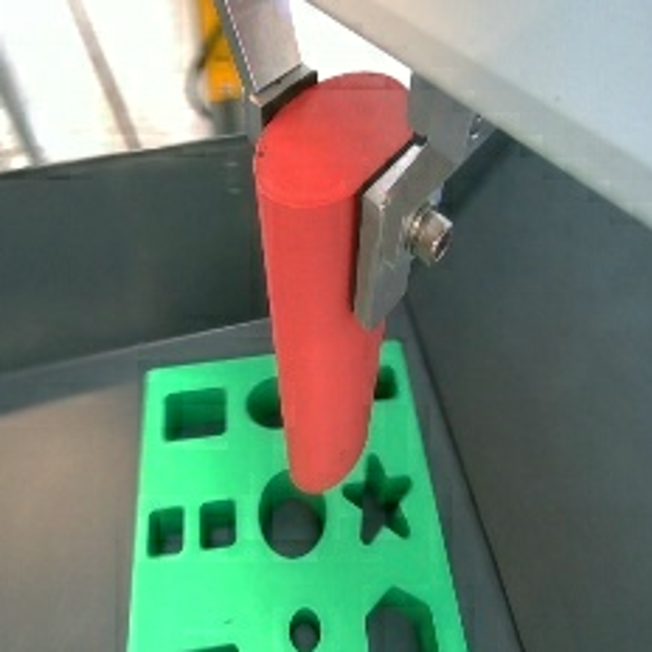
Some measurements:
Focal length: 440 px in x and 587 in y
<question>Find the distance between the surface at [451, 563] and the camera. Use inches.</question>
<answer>14.6 inches</answer>
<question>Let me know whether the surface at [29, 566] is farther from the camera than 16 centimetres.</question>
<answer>Yes</answer>
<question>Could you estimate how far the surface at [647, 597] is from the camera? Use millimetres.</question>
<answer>297 millimetres</answer>
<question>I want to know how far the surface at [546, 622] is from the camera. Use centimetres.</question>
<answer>33.5 centimetres</answer>
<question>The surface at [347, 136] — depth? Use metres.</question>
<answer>0.123 metres</answer>
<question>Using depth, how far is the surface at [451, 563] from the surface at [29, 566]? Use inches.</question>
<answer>13.9 inches</answer>
